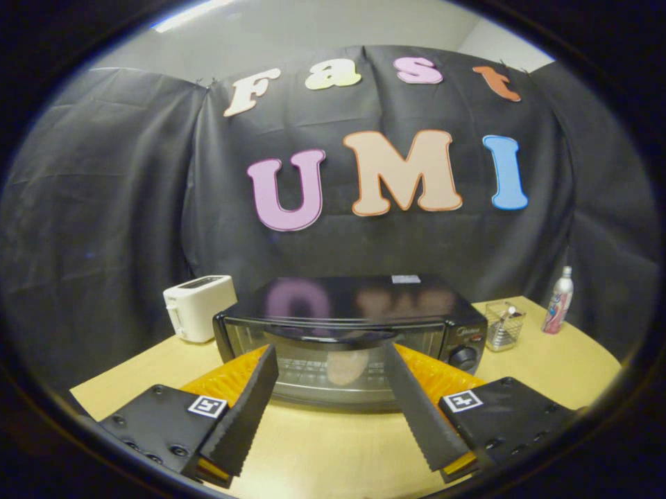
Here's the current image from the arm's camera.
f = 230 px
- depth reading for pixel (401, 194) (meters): 0.660
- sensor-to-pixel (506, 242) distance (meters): 0.607
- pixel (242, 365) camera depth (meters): 0.105
